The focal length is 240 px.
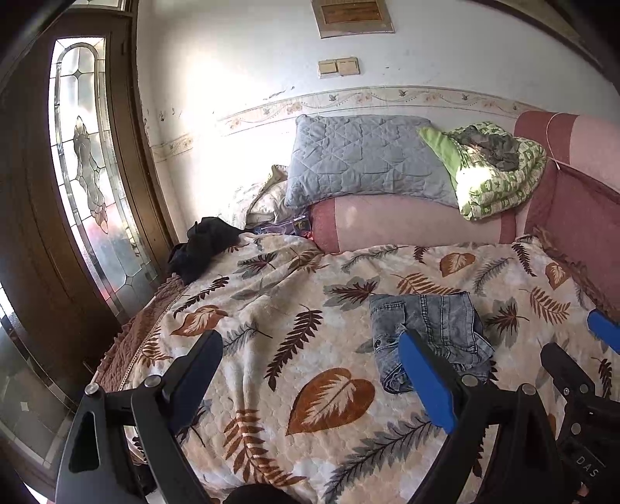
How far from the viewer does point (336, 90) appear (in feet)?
2.62

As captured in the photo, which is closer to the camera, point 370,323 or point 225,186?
point 370,323

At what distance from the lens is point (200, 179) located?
1.11 metres

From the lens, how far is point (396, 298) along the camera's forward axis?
0.47m

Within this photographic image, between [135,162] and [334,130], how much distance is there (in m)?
1.01

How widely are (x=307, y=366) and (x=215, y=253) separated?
0.60 m

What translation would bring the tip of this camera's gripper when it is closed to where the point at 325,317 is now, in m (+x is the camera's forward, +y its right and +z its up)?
(0.396, 0.038, -0.078)

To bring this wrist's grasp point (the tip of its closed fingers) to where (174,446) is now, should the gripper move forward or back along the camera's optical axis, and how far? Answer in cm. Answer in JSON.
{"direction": "back", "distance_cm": 8.6}

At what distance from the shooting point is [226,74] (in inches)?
32.01

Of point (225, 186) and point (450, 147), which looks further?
point (225, 186)

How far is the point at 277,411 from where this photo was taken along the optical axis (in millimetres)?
333

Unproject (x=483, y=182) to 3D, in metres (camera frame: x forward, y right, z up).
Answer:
(0.536, 0.521, 0.252)

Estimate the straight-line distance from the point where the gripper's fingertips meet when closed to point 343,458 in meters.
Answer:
0.27

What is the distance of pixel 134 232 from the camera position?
0.96 meters

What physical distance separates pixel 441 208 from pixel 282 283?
1.880ft

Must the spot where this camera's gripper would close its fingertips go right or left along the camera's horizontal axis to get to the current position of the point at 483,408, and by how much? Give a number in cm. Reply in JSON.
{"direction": "right", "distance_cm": 5.9}

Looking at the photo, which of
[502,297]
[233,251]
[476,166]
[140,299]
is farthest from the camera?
[140,299]

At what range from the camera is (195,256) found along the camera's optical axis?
2.529 feet

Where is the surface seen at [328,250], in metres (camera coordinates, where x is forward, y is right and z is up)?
(0.838, 0.070, 0.059)

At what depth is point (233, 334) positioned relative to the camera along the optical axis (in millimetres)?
487

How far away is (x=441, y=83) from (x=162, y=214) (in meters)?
1.54

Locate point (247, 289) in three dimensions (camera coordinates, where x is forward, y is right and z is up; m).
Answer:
(0.649, -0.172, -0.063)

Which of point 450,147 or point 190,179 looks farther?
point 190,179

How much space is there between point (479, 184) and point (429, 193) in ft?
0.58

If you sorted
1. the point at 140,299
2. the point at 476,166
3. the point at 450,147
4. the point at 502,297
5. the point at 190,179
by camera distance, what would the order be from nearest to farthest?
the point at 502,297 → the point at 476,166 → the point at 450,147 → the point at 140,299 → the point at 190,179

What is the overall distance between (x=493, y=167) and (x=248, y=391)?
88.9 cm

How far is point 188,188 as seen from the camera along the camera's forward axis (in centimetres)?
115.1
